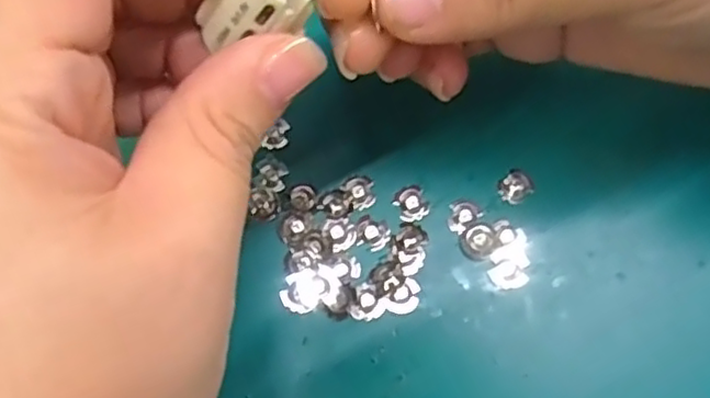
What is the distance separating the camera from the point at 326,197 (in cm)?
20.9

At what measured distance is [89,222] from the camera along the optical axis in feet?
0.357

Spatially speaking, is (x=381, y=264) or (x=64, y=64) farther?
(x=381, y=264)

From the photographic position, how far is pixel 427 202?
21.0 cm

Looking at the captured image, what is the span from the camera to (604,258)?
0.254 m

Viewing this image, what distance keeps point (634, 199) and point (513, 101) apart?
0.061 metres

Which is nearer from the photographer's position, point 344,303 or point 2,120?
point 2,120

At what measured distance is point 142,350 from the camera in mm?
107

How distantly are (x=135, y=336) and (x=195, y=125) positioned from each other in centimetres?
4.3

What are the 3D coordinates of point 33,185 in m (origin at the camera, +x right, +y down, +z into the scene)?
(-0.048, -0.002, 0.105)

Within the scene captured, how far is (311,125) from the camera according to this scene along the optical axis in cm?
21.8

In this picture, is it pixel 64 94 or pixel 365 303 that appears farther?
pixel 365 303

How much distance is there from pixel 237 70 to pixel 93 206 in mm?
40

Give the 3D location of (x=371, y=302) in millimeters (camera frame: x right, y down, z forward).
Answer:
(5, 29, 199)

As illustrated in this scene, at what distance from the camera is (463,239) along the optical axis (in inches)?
8.09

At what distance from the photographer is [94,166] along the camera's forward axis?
116 mm

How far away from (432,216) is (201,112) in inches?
3.66

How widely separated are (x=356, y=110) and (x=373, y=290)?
56mm

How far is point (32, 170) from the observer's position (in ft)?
0.345

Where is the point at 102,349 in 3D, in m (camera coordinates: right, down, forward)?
(-0.038, 0.023, 0.105)
